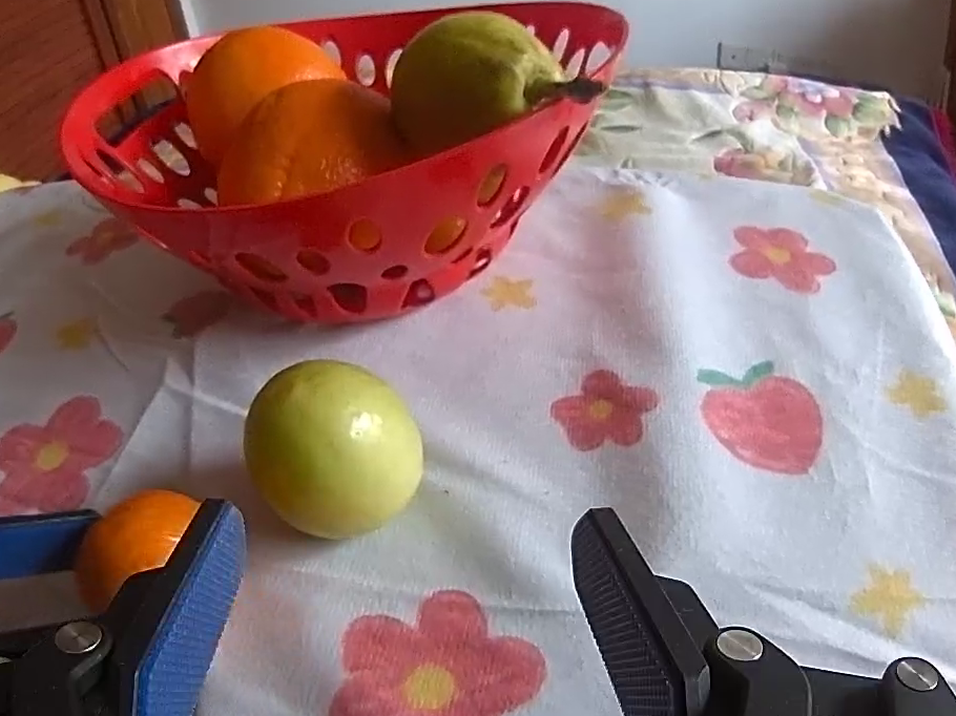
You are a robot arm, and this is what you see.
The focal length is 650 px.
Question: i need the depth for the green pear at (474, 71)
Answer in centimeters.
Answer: 18.1 centimeters.

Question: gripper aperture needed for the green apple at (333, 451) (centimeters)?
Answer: 4.7 centimeters.

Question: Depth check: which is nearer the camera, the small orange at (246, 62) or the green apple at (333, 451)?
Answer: The green apple.

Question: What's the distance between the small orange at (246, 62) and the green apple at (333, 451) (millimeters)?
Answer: 198 millimeters.

